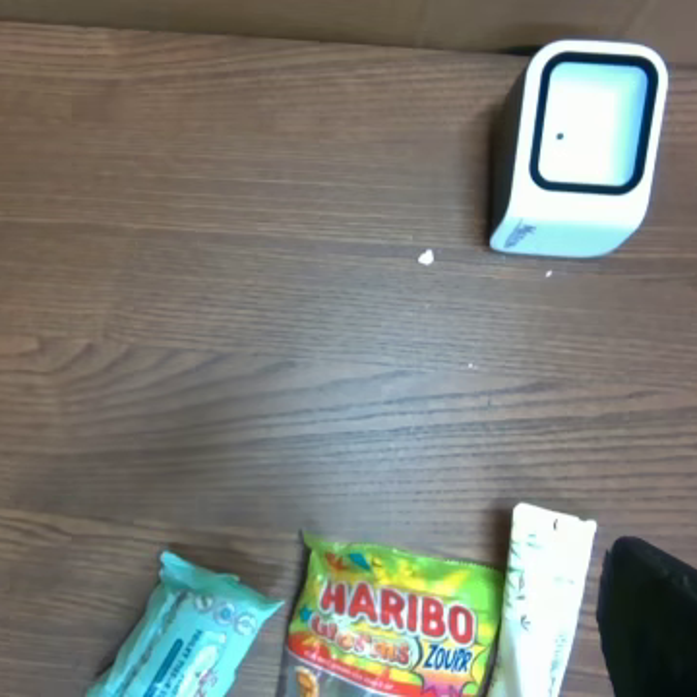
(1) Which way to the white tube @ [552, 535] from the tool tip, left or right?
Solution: Right
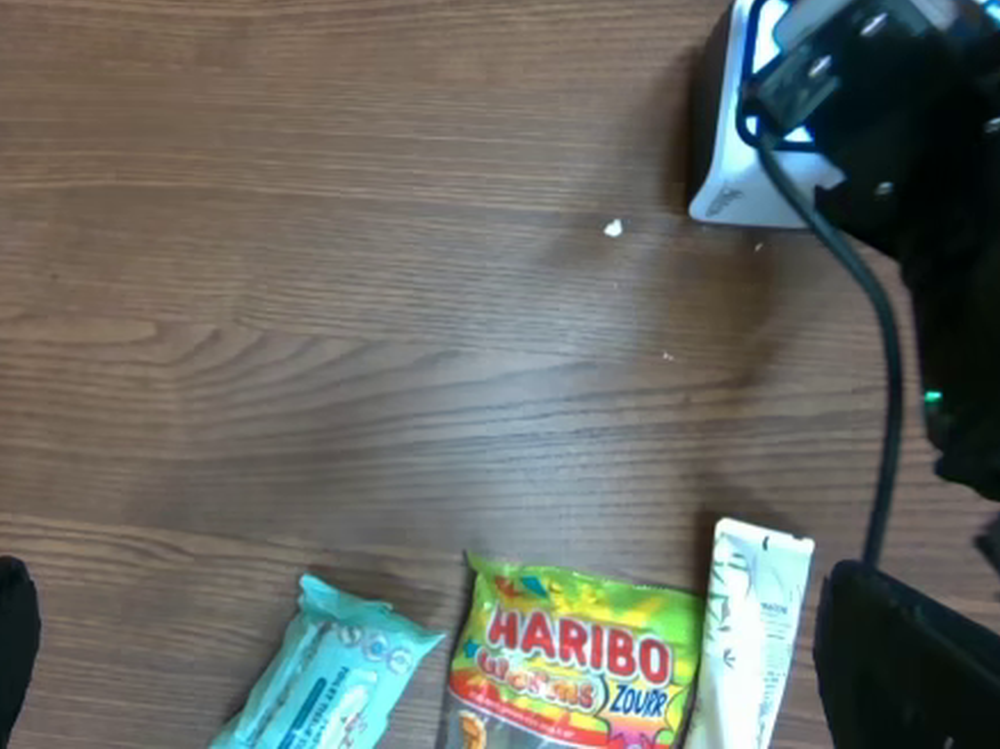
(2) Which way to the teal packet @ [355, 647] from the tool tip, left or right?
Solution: Left
